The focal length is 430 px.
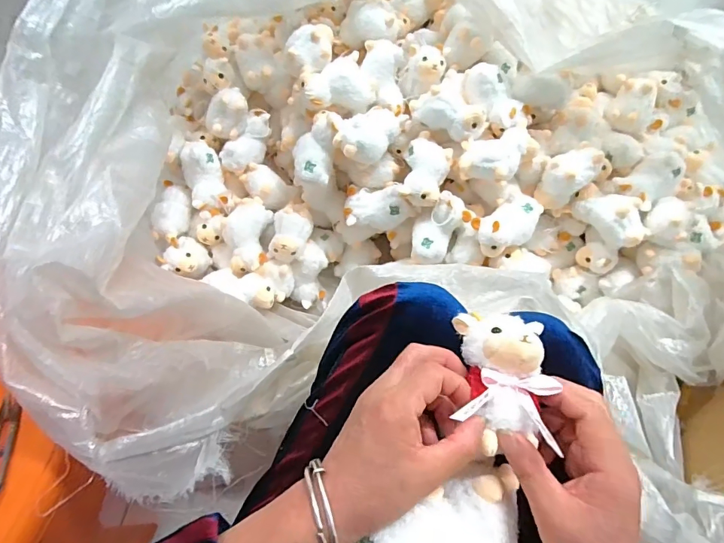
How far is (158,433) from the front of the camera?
486 mm

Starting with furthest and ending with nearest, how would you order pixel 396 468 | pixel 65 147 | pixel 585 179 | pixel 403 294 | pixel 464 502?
pixel 585 179 → pixel 65 147 → pixel 403 294 → pixel 464 502 → pixel 396 468

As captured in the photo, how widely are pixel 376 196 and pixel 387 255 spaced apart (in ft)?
0.567

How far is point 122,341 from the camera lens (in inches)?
19.01

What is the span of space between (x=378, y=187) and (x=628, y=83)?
454 mm

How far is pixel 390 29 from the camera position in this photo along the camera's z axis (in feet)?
2.424

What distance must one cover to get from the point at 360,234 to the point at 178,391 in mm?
405

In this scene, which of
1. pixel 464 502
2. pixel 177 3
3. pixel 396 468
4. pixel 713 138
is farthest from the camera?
pixel 713 138

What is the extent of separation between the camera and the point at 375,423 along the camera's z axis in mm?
285

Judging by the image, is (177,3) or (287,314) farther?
(287,314)

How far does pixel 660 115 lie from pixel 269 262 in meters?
0.742

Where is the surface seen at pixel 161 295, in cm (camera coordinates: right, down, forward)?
(-22.9, 2.8, 49.3)

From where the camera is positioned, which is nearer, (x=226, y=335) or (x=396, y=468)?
(x=396, y=468)

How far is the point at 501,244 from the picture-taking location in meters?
0.671

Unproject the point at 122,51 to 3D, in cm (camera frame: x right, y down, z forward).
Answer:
(-28.4, -26.1, 51.2)

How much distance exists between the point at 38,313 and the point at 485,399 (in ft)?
1.268

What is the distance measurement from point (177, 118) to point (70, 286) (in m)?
0.495

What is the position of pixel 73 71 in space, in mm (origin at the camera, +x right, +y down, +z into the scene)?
(-337, -234, 505)

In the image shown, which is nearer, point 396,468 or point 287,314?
point 396,468

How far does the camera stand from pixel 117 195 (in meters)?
0.477

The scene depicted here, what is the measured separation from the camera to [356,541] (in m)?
0.284

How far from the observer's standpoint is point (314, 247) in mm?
784

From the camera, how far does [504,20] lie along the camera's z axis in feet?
2.115
